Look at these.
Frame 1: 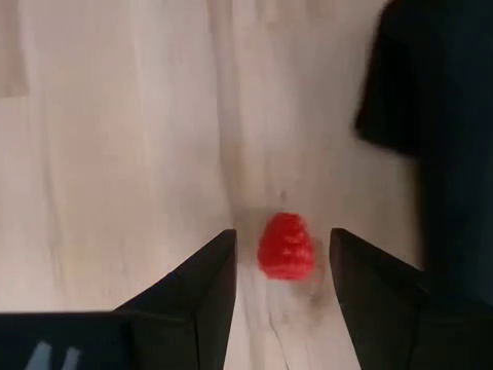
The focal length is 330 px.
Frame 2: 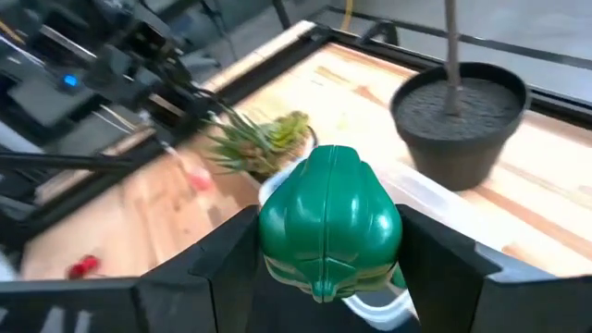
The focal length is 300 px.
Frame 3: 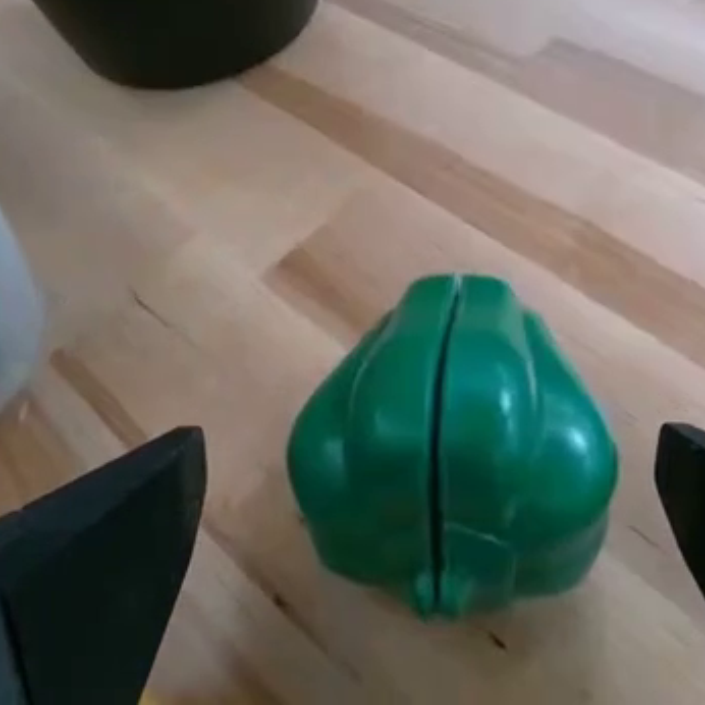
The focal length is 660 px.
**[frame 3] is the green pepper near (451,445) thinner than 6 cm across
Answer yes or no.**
Yes.

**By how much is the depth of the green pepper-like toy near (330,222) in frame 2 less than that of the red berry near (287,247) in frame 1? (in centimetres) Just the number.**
5.1

